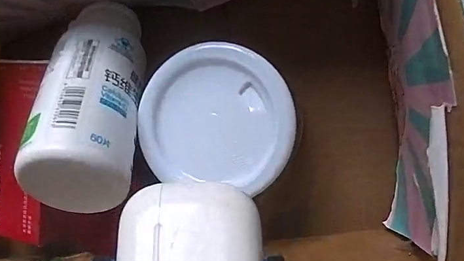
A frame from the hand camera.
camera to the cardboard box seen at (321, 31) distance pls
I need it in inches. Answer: In camera coordinates, the cardboard box seen at (321, 31) has a depth of 8 in.
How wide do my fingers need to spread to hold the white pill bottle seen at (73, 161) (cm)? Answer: To grasp the white pill bottle seen at (73, 161), the gripper must open about 4 cm.
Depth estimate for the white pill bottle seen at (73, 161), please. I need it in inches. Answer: Measured from the camera, the white pill bottle seen at (73, 161) is 6 in away.
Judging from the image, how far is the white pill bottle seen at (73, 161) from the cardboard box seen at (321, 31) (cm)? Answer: Straight-line distance, the white pill bottle seen at (73, 161) to the cardboard box seen at (321, 31): 14 cm.
